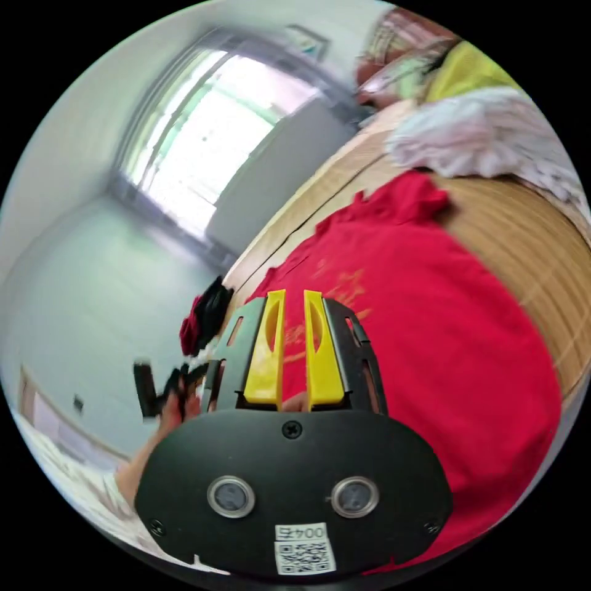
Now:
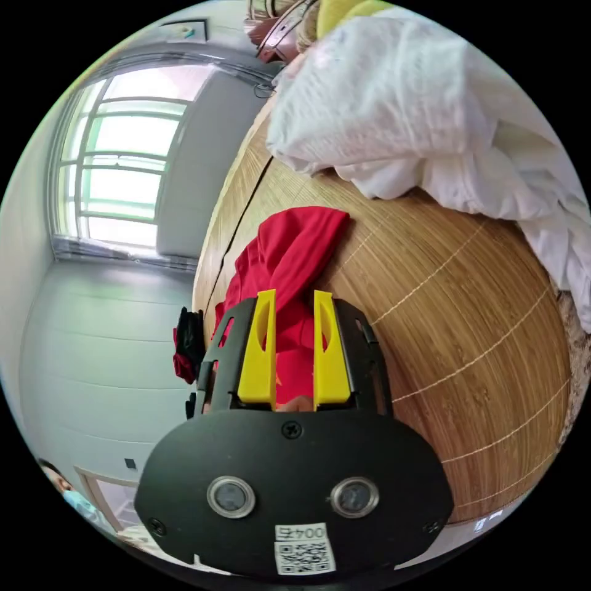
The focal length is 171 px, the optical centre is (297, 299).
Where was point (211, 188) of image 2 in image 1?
[276, 198]
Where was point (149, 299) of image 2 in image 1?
[178, 271]
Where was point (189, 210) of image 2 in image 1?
[249, 209]
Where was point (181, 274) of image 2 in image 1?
[216, 264]
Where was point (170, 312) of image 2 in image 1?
[192, 291]
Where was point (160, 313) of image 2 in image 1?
[183, 287]
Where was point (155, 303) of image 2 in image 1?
[182, 277]
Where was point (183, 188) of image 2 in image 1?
[252, 188]
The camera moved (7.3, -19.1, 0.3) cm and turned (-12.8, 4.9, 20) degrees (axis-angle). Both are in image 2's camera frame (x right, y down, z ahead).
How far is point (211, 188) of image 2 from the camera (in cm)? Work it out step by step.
In image 1: (276, 198)
Lens distortion: too large to triangulate
Depth by eye ≈ 156.8 cm
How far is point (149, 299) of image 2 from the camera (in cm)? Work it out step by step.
In image 1: (178, 271)
Lens distortion: too large to triangulate
Depth by eye ≈ 179.5 cm
